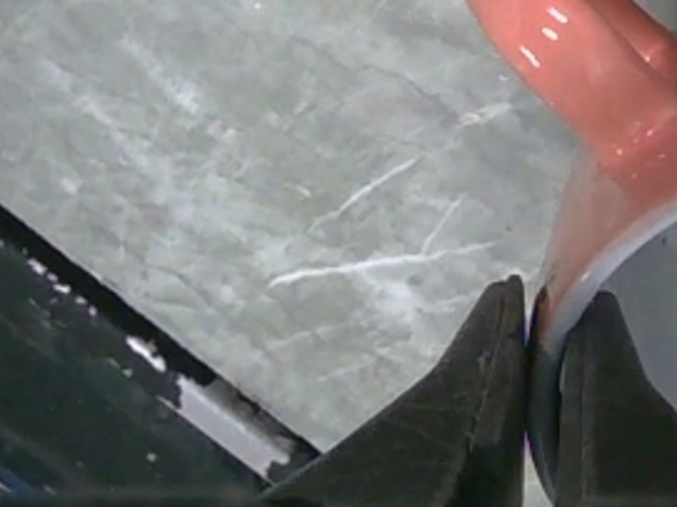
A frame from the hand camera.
> Who's farther from the camera here, the spot at (395, 428) or the spot at (520, 146)?
spot at (520, 146)
> Give me the range from the camera to the spot at (303, 246). Give it in cm.
25.2
> From this vantage point, how far off is the spot at (445, 298) (cm)?
24.7
> How far is it from the spot at (453, 111) over to the spot at (31, 21) (cm)?
9.1
> How far does the spot at (350, 283) lie from the point of view of this shot (cm)?
25.3
> Say the depth of the spot at (453, 111). Give it in cm.
22.5
> The spot at (31, 21) is how far from the camera (cm)?
24.4
